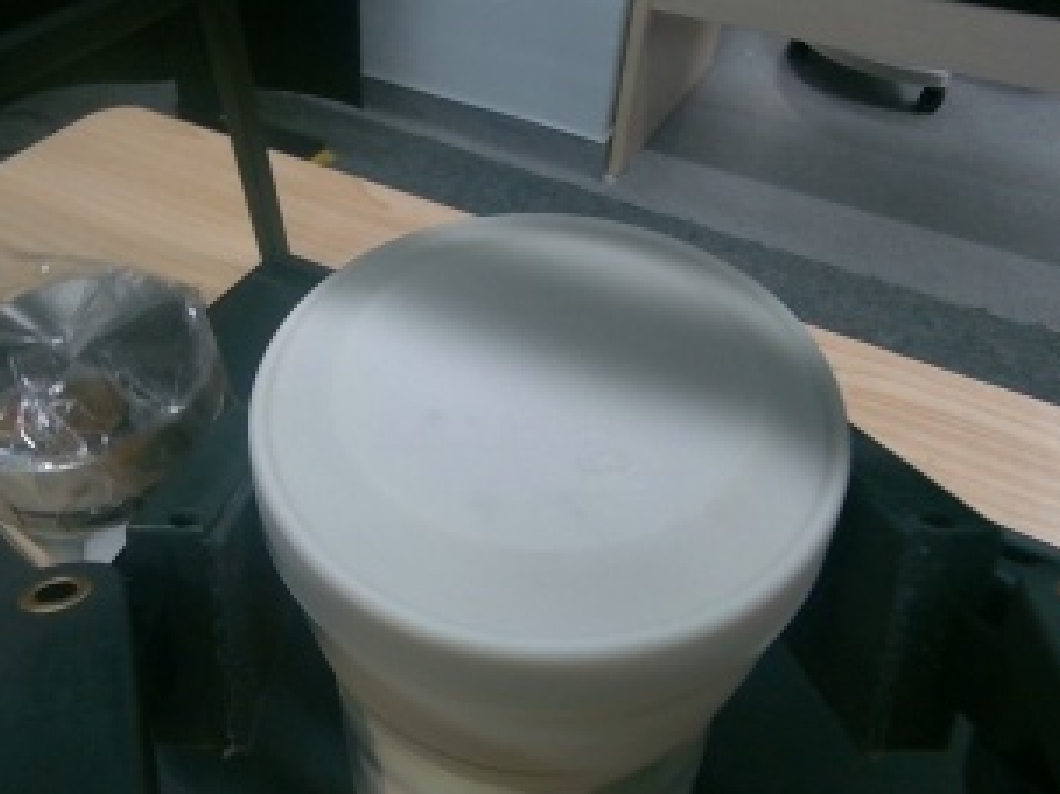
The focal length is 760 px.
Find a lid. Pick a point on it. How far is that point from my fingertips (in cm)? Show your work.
Where the fingertips would meet: at (514, 436), depth ≈ 11.2 cm
Lid: at (550, 435), depth ≈ 7.3 cm
Ahead = object depth - fingertip depth = 7.3 - 11.2 = -3.9 cm
Right of the fingertips ≈ 0.0 cm
Down from the fingertips ≈ -0.2 cm
Straight-line distance = √(ahead² + right² + down²) = √((-3.9)² + 0.0² + (-0.2)²) = 3.9 cm
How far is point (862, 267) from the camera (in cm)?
149.3
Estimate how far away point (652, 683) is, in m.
0.06
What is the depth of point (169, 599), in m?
0.07
